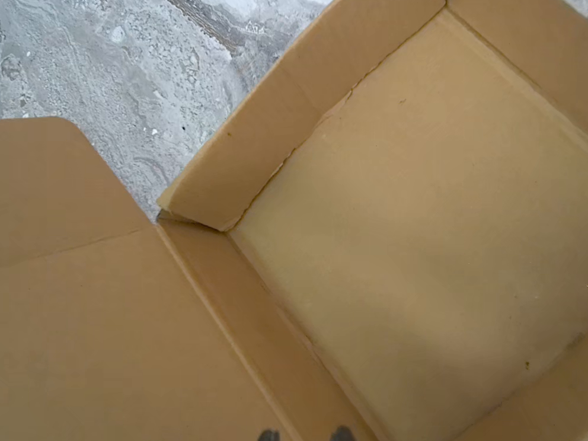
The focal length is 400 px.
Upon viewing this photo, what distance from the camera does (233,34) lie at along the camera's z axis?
0.232 meters

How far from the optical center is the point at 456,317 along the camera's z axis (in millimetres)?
171

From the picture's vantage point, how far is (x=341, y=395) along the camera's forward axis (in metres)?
0.180

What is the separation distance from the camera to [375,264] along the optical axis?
0.185 m

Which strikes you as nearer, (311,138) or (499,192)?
(499,192)

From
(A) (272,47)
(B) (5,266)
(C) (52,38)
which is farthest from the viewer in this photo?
(C) (52,38)

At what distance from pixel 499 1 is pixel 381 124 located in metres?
0.065

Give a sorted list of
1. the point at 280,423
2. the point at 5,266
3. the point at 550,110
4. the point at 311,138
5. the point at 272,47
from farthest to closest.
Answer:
the point at 272,47
the point at 311,138
the point at 550,110
the point at 280,423
the point at 5,266

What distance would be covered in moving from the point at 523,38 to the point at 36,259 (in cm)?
18.7

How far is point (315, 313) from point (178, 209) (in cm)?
7.8

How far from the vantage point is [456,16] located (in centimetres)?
18.1

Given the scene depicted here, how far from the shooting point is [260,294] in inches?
7.62

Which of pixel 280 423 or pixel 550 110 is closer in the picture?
pixel 280 423

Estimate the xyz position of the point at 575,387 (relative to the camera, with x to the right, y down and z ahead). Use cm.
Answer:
(9.7, 5.4, 13.2)

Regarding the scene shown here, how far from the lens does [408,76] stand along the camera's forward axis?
0.614ft

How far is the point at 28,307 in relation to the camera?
0.363 ft

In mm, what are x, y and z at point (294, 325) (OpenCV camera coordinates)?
(0, 48, 194)

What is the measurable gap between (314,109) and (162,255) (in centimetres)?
9.1

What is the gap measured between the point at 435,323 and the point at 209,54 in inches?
7.27

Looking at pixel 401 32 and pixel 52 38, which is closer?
pixel 401 32

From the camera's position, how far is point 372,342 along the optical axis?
0.597ft

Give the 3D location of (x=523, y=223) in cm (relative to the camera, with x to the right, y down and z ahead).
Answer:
(9.8, 0.1, 16.5)

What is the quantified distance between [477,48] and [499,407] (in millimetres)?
146
